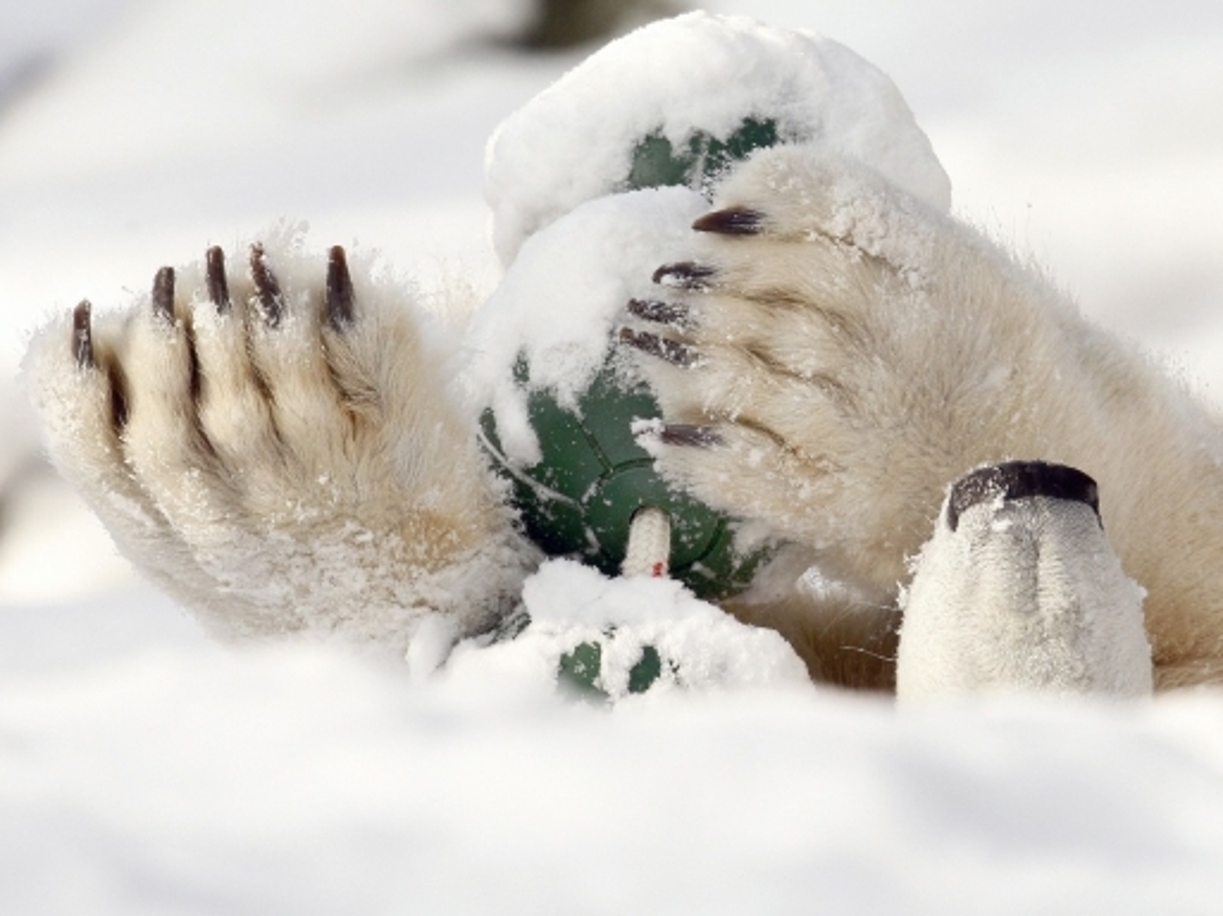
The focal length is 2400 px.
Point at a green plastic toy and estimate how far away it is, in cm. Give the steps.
Position in the image: (606, 444)
Endpoints: (606, 573), (697, 134)
Apparent span = sqrt((697 - 606)^2 + (573 - 134)^2) = 448 px
Actual span: about 28.1 cm
Depth = focal length * actual span / apparent span = 2400 * 28.1 / 448 = 150.5 cm
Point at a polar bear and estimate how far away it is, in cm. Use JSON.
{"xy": [752, 387], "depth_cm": 149.5}
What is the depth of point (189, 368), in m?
1.485
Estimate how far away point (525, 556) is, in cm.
155.7
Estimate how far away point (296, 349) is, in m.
1.474
